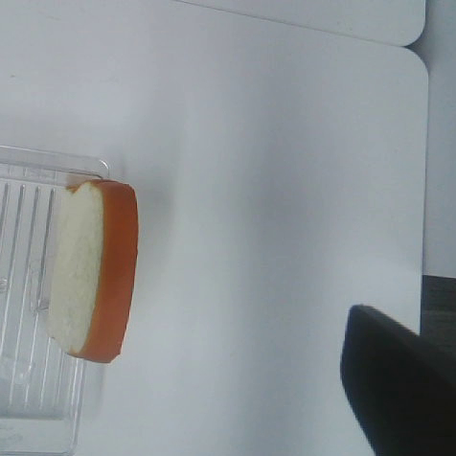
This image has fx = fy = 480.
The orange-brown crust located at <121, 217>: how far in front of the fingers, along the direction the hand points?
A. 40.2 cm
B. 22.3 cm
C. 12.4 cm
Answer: C.
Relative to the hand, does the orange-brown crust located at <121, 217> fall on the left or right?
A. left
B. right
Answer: A.
